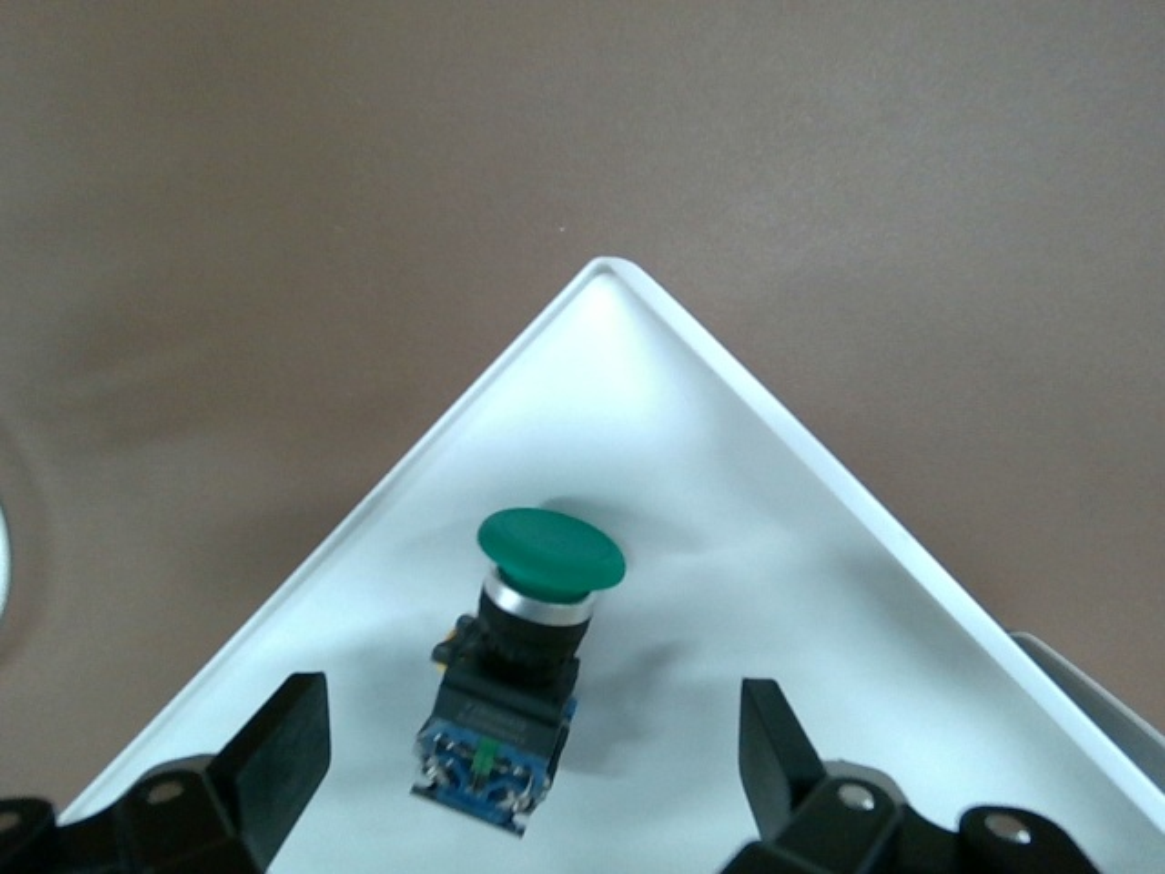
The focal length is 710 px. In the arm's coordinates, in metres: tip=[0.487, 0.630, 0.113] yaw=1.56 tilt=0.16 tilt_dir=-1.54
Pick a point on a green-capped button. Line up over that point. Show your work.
Green-capped button: at (519, 676)
Where the gripper would land: (562, 646)
Gap right in the image: about -0.012 m
Gap up in the image: about -0.009 m
Image right, in the arm's axes = (cos(yaw), sin(yaw)) = (cos(1.56), sin(1.56)) = (0.011, 1.000)
Image up, in the arm's axes = (-sin(yaw), cos(yaw)) = (-1.000, 0.011)
Move = gap right * image right + gap up * image up = -0.012 * (0.011, 1.000) + (-0.009) * (-1.000, 0.011) = (0.009, -0.012) m
Target = tip + move = (0.487, 0.630) + (0.009, -0.012) = (0.496, 0.618) m
Distance to move = sqrt(0.009^2 + (-0.012)^2) = 0.015 m
Lined up already (within 0.02 m)? 0.015 < 0.02, so yes
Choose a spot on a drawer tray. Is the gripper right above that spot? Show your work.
Drawer tray: at (765, 528)
Where the gripper would land: (562, 646)
Gap right in the image: about 0.058 m
Gap up in the image: about 0.024 m
Image right, in the arm's axes = (cos(yaw), sin(yaw)) = (cos(1.56), sin(1.56)) = (0.011, 1.000)
Image up, in the arm's axes = (-sin(yaw), cos(yaw)) = (-1.000, 0.011)
Move = gap right * image right + gap up * image up = 0.058 * (0.011, 1.000) + 0.024 * (-1.000, 0.011) = (-0.023, 0.058) m
Target = tip + move = (0.487, 0.630) + (-0.023, 0.058) = (0.464, 0.688) m
Distance to move = sqrt((-0.023)^2 + 0.058^2) = 0.062 m
Lined up (within 0.02 m)? 0.062 >= 0.02, so no
